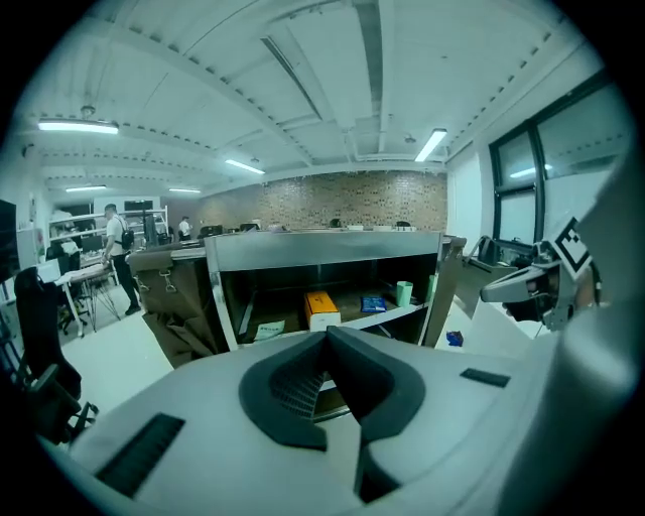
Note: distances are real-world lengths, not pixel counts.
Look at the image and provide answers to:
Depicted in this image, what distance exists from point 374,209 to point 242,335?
377.3 cm

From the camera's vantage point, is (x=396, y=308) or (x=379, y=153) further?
(x=379, y=153)

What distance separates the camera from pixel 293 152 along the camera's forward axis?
9.696 ft

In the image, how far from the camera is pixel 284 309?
570 mm

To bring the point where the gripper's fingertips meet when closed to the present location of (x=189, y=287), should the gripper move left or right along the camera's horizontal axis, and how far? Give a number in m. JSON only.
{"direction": "left", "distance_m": 0.337}

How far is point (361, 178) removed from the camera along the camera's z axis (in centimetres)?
350.8

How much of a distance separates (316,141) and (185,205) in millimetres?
5219

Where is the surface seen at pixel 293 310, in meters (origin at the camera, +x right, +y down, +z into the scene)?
(-0.119, 0.211, 0.566)

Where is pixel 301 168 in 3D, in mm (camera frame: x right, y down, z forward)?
(-606, -2382, 3748)

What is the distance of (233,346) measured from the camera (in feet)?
1.129

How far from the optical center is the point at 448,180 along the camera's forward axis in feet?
9.589

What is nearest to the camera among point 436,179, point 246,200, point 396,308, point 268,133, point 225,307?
point 225,307

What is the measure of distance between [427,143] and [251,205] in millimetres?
4539

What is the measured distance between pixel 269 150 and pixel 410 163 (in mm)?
3364

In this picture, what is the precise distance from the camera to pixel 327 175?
367.6 cm

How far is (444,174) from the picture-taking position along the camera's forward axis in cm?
300.9

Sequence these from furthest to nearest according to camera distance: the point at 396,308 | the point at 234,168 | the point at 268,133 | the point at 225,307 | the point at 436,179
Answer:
the point at 234,168
the point at 436,179
the point at 268,133
the point at 396,308
the point at 225,307

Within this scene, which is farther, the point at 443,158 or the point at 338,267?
the point at 443,158

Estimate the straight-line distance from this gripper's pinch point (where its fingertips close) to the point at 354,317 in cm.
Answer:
45.2

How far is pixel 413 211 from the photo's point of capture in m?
3.369

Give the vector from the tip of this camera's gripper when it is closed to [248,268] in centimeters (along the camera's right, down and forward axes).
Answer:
(-17.9, -2.7, 21.1)

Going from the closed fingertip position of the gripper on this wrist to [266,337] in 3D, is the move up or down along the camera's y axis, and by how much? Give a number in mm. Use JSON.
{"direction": "down", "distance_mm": 183}

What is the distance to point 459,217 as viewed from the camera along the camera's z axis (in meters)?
2.686

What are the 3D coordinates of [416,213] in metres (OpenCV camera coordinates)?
(2.293, -1.087, 3.364)

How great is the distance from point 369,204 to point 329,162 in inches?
63.42

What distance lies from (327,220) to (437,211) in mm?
2870

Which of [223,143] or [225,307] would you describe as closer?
[225,307]
